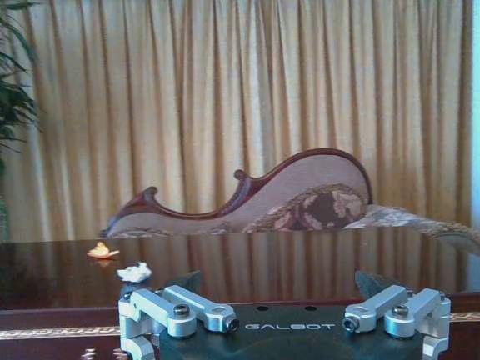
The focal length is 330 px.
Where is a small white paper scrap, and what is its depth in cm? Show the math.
Pixel: (137, 272)
Opposite edges: (121, 278), (148, 268)
Size in pixels = √((148 − 121)² + (278 − 268)²) = 29 px
Physical size ≈ 4.4 cm
Distance = focal length × physical size ÷ size in pixels = 330 × 4.4 ÷ 29 = 50.1 cm
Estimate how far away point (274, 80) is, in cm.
252.3
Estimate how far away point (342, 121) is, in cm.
254.9
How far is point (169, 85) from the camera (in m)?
2.479
